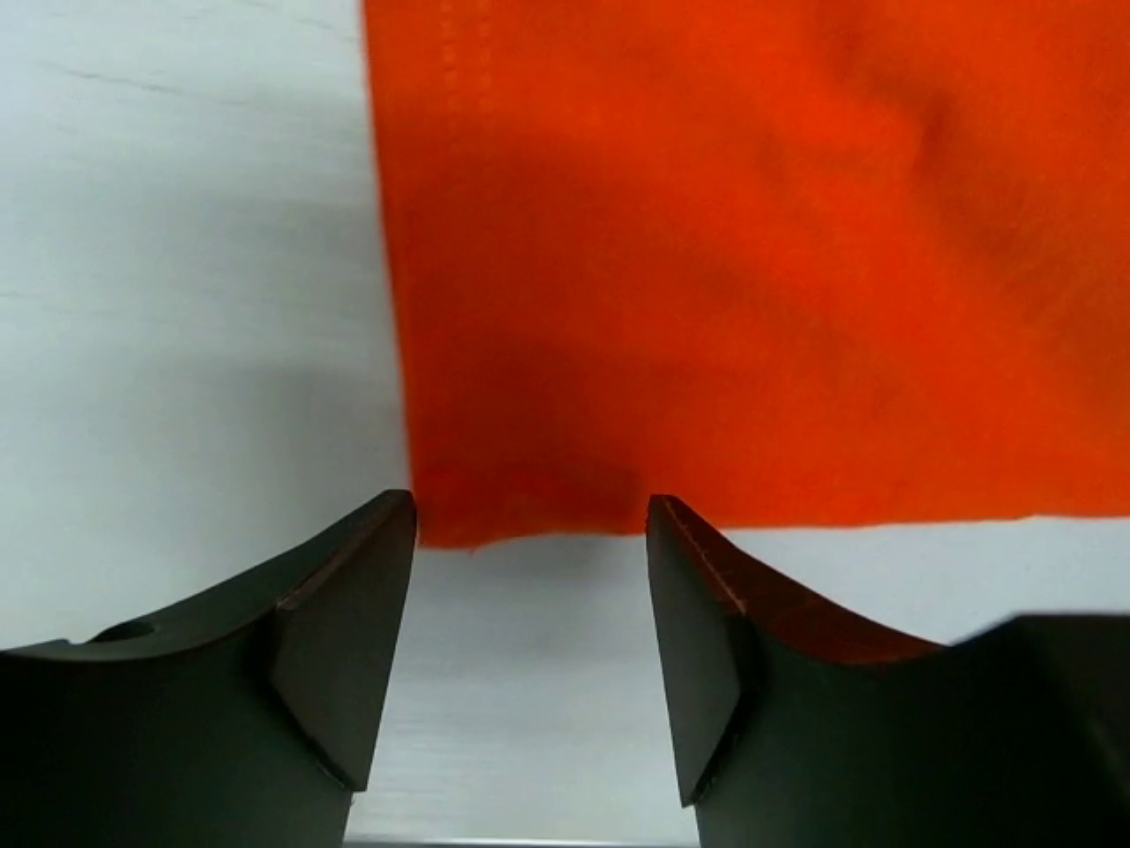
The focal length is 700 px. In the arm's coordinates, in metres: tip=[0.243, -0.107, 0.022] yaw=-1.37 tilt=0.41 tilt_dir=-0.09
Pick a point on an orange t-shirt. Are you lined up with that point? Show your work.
Orange t-shirt: pixel (767, 260)
Where the gripper would land: (521, 474)
Offset right in the image ≈ 0.051 m
Offset up in the image ≈ 0.049 m
Image right, in the arm's axes = (cos(yaw), sin(yaw)) = (cos(-1.37), sin(-1.37)) = (0.199, -0.980)
Image up, in the arm's axes = (-sin(yaw), cos(yaw)) = (0.980, 0.199)
Move = offset right × image right + offset up × image up = 0.051 × (0.199, -0.980) + 0.049 × (0.980, 0.199) = (0.058, -0.040) m
Goal = tip + move = (0.243, -0.107) + (0.058, -0.040) = (0.301, -0.147) m
Length of the move = √(0.058² + (-0.040)²) = 0.070 m
Lined up (within 0.02 m)? 0.070 ≥ 0.02, so no
